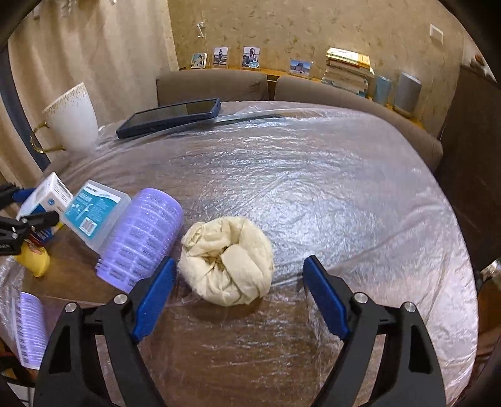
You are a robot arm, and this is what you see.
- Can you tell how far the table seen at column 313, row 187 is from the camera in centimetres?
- 16.7 cm
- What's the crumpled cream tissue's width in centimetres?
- 5.5 cm
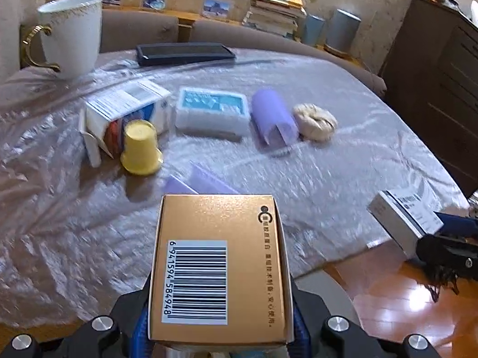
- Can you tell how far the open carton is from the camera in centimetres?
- 22.4 cm
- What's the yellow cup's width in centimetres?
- 2.9 cm
